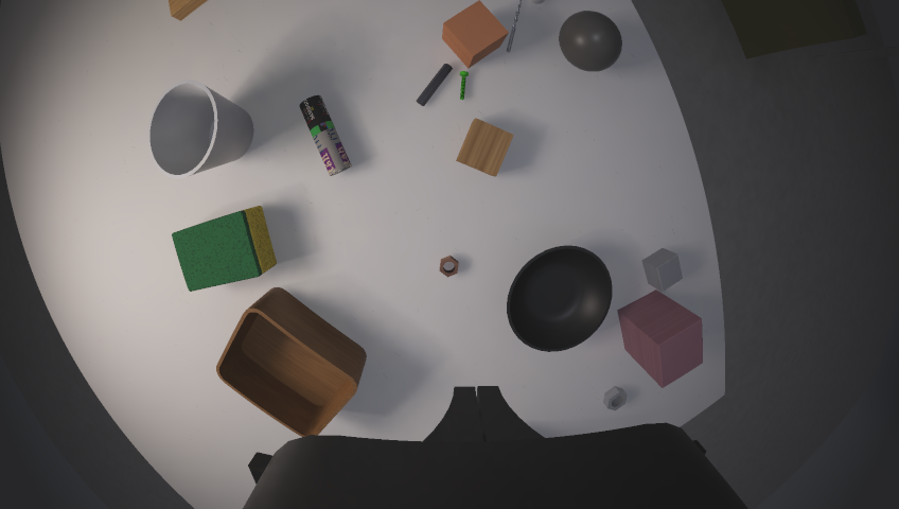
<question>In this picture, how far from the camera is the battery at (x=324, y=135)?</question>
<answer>Approximately 26.4 cm</answer>
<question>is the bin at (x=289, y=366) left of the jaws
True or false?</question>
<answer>True</answer>
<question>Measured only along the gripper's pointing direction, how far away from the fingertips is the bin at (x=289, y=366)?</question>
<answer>Approximately 20.5 cm</answer>
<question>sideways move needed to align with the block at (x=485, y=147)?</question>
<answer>2.1 cm right</answer>
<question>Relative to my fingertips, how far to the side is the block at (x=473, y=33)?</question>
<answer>1.0 cm right</answer>
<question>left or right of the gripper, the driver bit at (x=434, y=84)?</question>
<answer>Left</answer>
